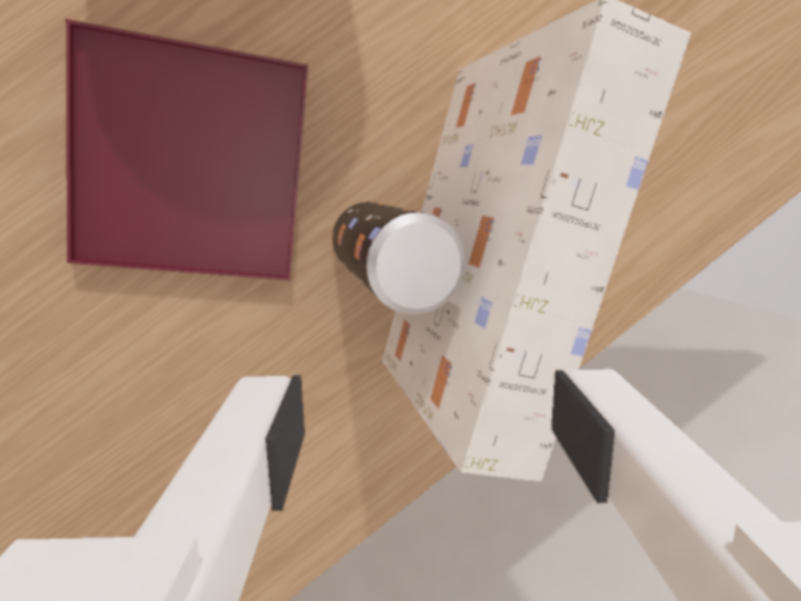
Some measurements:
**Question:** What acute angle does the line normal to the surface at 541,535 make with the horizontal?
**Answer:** Roughly 0 deg

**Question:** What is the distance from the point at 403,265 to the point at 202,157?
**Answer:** Roughly 176 mm

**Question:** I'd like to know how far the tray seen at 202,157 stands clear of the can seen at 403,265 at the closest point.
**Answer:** Roughly 28 mm

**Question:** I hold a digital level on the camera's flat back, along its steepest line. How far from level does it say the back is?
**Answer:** Roughly 20 deg

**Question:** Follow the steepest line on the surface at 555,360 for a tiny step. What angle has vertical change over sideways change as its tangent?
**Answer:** Roughly 0 deg

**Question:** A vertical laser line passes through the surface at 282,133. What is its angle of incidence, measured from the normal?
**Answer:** Roughly 0 deg

